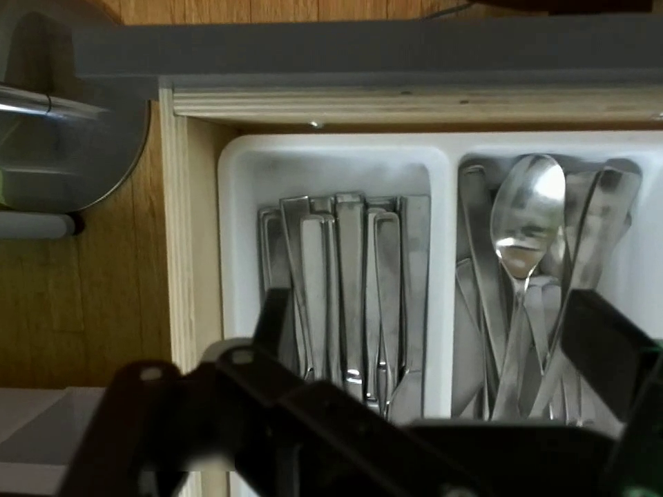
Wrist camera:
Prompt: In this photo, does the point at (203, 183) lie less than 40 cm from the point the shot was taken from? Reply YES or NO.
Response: YES

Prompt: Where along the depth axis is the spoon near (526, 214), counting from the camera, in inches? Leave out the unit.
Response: 11.0

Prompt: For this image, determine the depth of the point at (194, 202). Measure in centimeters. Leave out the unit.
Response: 24.0

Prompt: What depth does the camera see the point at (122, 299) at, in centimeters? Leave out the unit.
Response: 109.9

